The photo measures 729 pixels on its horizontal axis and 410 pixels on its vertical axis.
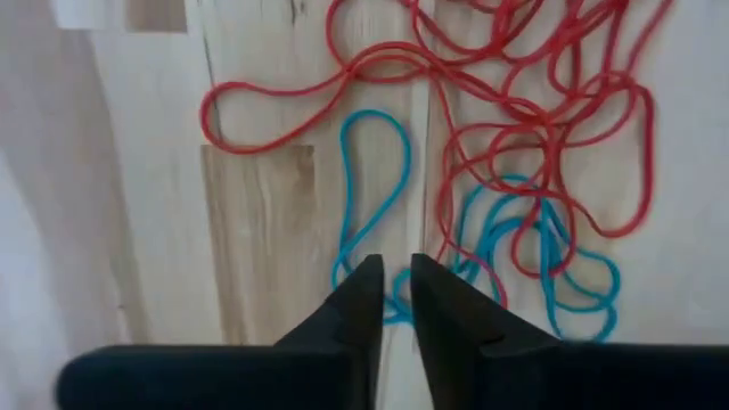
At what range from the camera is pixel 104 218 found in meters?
0.146

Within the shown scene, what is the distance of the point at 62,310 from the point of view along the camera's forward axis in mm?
157

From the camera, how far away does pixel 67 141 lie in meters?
0.136

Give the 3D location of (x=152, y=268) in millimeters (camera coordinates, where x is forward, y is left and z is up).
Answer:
(154, 90, -25)

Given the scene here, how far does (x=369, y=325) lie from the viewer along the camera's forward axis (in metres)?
0.064

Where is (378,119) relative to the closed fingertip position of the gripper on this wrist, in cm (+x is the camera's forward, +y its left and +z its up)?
(3.1, 0.6, 5.3)

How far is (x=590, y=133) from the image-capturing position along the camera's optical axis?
0.146 metres

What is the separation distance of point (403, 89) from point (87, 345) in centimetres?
17.7

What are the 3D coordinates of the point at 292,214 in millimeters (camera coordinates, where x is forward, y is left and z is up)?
(150, 30, -3)

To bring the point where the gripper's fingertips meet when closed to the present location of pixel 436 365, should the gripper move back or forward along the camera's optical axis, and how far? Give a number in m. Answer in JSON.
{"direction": "back", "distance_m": 0.030}

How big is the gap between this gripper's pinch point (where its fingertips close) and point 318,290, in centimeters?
6.3

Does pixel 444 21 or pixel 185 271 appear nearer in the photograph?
pixel 444 21

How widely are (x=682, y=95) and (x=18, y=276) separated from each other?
279 millimetres

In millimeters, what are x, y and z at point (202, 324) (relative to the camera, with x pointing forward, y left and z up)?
(163, 73, -51)

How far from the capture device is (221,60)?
131 millimetres

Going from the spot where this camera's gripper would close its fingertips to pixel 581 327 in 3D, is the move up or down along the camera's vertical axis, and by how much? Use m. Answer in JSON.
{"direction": "down", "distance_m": 0.038}

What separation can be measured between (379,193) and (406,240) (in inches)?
0.94

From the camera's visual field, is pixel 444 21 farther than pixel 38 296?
No

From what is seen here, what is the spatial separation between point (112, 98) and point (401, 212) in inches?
4.58

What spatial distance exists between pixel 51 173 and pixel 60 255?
0.114 ft

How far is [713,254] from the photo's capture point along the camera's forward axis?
16.8 centimetres

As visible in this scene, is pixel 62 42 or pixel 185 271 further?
pixel 185 271

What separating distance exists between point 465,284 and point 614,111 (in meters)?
0.112

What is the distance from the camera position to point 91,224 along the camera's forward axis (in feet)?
0.481

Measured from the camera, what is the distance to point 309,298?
0.533 feet
